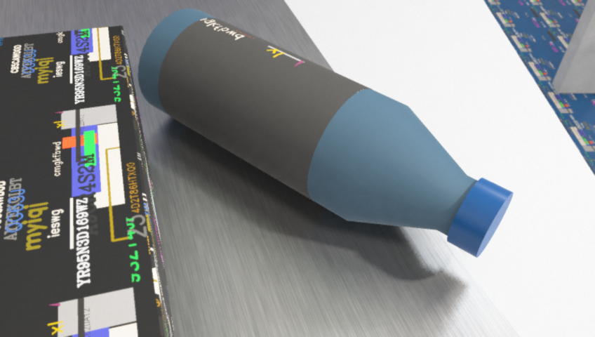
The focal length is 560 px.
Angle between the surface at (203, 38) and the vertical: 75°
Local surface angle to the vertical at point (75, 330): 90°
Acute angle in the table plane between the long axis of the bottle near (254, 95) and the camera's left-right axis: 38°
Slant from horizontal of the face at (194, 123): 77°
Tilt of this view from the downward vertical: 47°
